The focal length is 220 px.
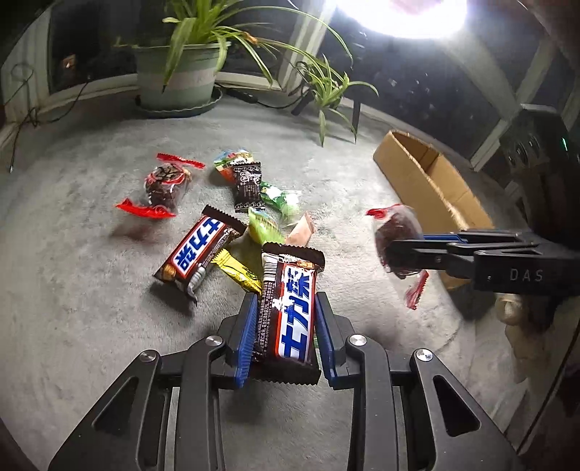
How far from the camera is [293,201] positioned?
220 millimetres

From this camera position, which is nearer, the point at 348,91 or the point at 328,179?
the point at 328,179

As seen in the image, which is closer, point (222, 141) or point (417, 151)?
point (222, 141)

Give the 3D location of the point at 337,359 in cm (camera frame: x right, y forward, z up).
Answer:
(1.9, 7.2, -4.4)

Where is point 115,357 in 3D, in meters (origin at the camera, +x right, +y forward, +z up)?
(-0.115, 0.102, -0.079)

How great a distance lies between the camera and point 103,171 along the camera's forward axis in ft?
0.59

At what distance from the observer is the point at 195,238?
0.15 m

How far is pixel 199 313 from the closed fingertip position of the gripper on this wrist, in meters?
0.06

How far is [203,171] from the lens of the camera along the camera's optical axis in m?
0.22

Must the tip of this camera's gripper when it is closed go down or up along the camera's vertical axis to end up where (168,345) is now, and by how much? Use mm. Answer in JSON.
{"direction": "down", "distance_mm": 35}

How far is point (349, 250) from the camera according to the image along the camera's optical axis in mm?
214

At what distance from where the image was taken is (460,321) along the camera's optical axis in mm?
203

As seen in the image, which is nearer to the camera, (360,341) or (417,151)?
(360,341)

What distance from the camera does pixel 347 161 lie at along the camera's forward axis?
31.4 cm

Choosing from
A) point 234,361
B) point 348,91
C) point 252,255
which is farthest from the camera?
point 348,91

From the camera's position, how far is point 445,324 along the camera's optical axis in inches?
7.69

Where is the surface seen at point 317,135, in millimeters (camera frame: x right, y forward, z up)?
(52, 337, 173)

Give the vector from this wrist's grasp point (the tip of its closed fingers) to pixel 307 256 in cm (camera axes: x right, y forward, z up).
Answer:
(1.3, 0.2, 2.5)

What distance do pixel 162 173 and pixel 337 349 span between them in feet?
0.61

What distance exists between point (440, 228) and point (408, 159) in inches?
4.19

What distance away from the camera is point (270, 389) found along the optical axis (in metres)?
0.12

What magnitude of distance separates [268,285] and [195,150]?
200mm

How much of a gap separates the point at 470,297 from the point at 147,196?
1.382ft

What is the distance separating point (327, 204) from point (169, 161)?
176 millimetres

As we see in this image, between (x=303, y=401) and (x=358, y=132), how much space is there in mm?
459

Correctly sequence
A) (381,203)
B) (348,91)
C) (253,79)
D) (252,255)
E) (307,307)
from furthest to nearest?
(348,91) → (253,79) → (381,203) → (252,255) → (307,307)

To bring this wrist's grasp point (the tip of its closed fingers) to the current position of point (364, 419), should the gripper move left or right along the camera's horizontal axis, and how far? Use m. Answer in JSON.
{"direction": "right", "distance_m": 0.022}
